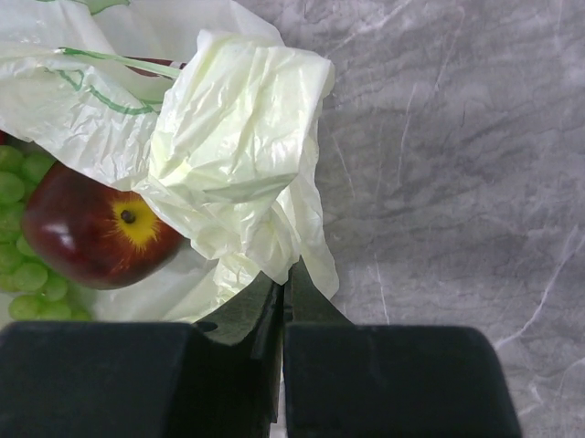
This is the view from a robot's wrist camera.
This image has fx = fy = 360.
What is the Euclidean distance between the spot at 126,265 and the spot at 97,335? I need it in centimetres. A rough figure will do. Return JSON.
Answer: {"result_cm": 16}
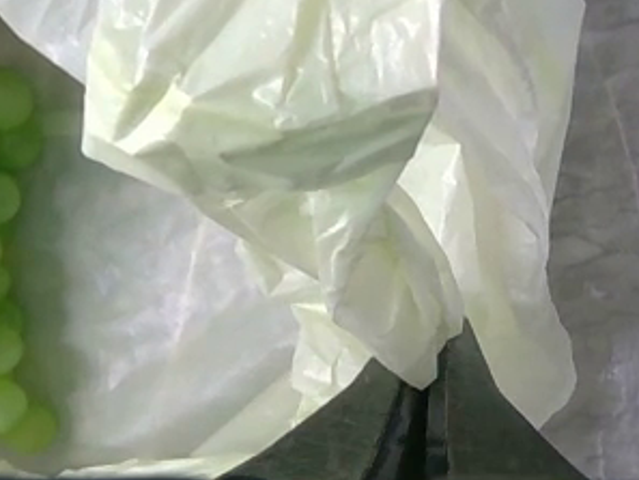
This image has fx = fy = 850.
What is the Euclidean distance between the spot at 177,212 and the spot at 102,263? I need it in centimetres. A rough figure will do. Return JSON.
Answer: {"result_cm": 4}
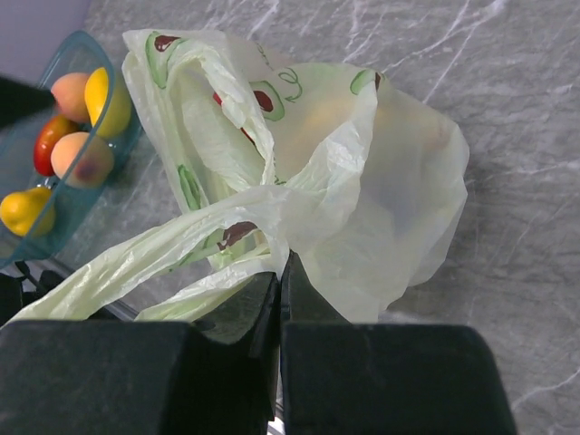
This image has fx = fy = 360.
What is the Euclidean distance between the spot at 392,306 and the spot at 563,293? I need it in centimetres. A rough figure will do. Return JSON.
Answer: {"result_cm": 13}
